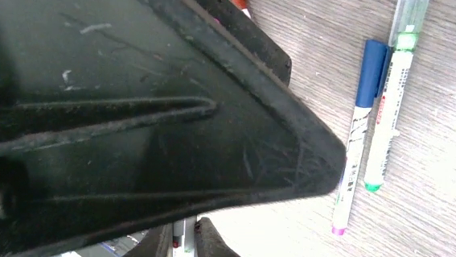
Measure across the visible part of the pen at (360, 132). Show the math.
Actual span: about 13.8 cm
Edge pixels: (340, 234), (378, 41)
Span in the image = sqrt((378 - 340)^2 + (234 - 41)^2) = 197 px
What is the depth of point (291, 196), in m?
0.08
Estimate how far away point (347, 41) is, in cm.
22.7
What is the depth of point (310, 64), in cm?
24.3
